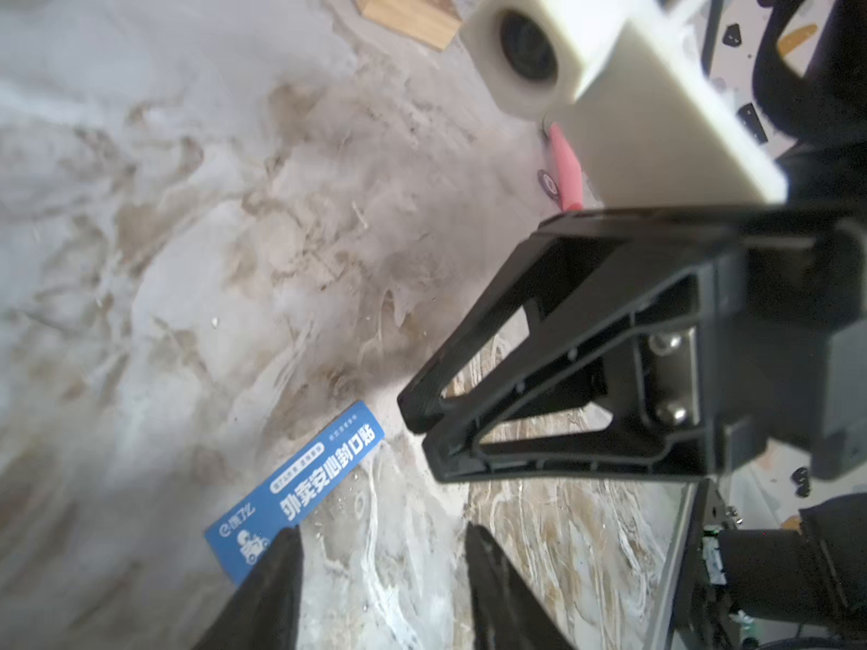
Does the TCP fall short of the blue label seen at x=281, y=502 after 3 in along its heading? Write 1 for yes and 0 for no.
0

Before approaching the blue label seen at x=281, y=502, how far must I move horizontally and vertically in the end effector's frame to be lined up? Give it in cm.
Move 3.8 cm to the left and 2.3 cm down.

